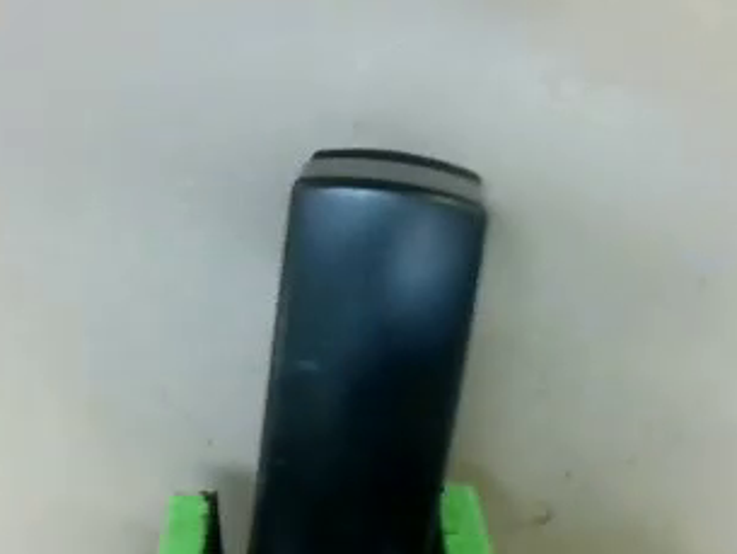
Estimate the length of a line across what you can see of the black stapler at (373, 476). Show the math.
Actual size: about 2.6 cm
Edges: (260, 460), (442, 486)
Apparent size = sqrt((442 - 260)^2 + (486 - 460)^2) = 184 px
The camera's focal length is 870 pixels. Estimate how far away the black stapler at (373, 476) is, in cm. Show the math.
Distance from the camera = focal length * actual size / apparent size = 870 * 2.6 / 184 = 12.3 cm
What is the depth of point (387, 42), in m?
0.164
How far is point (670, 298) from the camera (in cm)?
16.0
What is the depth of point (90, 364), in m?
0.177
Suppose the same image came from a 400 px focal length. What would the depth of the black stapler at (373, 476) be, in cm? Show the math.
Distance from the camera = focal length * actual size / apparent size = 400 * 2.6 / 184 = 5.7 cm
